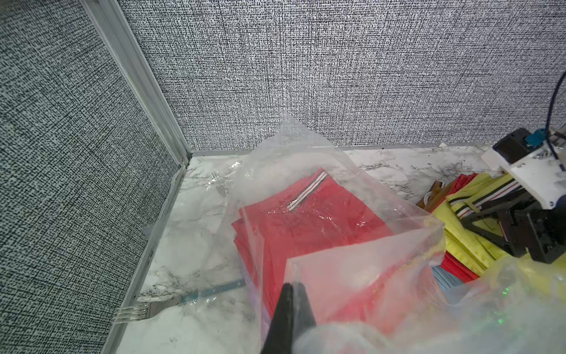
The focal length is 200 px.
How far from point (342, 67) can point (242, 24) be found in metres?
0.24

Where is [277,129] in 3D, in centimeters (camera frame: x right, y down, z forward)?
(-2.9, -13.8, 58.4)

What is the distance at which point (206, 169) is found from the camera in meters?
0.54

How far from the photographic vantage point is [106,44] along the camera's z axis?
381mm

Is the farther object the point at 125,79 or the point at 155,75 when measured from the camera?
the point at 155,75

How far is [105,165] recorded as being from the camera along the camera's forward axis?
0.38 metres

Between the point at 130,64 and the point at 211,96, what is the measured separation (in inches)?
6.68

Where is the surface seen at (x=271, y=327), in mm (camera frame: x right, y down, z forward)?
(-5, 46, 65)

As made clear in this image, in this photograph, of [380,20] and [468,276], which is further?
[380,20]

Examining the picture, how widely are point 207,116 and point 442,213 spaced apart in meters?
0.57

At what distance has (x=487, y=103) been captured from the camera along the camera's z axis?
21.51 inches

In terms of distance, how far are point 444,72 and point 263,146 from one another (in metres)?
0.50

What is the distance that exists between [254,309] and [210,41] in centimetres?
51.5

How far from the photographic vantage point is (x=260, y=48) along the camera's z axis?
44.2 cm

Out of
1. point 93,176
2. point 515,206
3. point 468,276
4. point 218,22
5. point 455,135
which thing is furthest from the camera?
point 455,135

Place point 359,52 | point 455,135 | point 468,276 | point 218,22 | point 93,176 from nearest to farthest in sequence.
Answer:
point 468,276, point 93,176, point 218,22, point 359,52, point 455,135

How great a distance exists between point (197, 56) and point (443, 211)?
0.58 m

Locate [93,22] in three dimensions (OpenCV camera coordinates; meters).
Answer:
(-0.355, -0.266, 0.357)

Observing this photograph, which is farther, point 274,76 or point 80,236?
point 274,76

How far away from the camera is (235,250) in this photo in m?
0.41

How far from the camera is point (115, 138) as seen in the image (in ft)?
1.31

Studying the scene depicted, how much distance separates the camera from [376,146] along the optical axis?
600mm

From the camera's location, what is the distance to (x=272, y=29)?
0.42m
